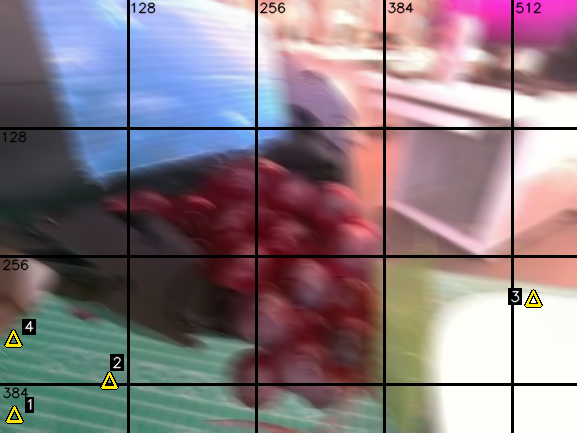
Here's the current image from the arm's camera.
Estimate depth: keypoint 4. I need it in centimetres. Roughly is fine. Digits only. 28
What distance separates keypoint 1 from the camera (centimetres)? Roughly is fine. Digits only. 22
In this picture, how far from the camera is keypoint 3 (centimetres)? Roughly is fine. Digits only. 27
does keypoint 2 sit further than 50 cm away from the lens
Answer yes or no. no
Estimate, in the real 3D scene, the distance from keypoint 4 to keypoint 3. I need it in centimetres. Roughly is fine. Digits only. 40
